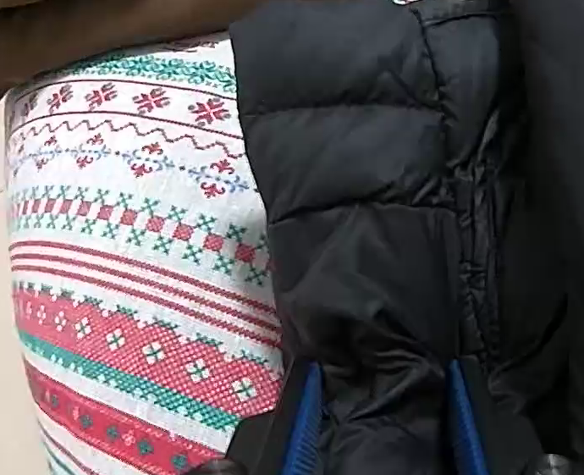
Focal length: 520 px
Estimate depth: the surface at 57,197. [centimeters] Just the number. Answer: 21.2
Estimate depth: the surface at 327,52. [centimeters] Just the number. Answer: 12.7
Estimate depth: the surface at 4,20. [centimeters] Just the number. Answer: 24.3
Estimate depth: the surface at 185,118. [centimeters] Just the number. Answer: 22.2
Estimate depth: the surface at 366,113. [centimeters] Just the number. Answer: 12.6
